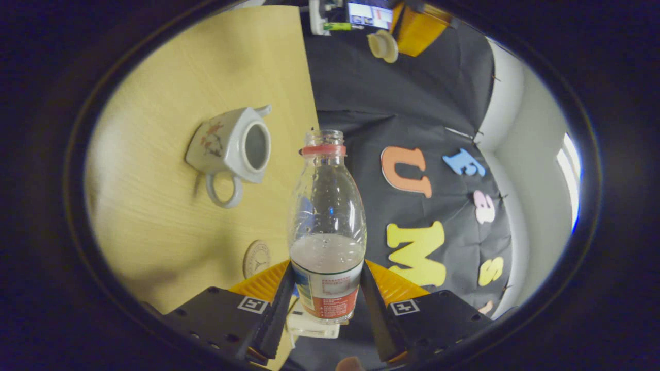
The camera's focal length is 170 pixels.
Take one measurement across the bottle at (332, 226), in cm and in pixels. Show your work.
True size ≈ 5.3 cm
Edges: (289, 226), (365, 226)
Size in the image = 365 - 289 = 76 px
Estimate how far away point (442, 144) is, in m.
1.017
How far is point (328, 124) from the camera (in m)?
0.960
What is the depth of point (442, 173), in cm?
84.8
